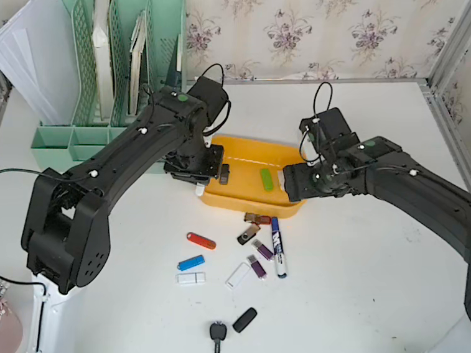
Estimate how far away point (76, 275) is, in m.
0.526
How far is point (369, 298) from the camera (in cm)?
86.8
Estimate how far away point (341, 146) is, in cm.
71.3
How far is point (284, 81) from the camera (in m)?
1.271
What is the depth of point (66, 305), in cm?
56.3
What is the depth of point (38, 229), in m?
0.540
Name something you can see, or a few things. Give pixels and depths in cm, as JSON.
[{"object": "blue usb drive", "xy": [197, 261], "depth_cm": 90.7}, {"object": "red usb drive", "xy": [198, 239], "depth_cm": 95.2}, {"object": "purple usb drive", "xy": [261, 248], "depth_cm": 92.8}, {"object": "black oval usb drive", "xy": [251, 313], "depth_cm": 84.5}, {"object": "small white usb drive", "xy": [182, 278], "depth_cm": 88.4}, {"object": "white book in organizer", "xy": [101, 37], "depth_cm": 94.3}]
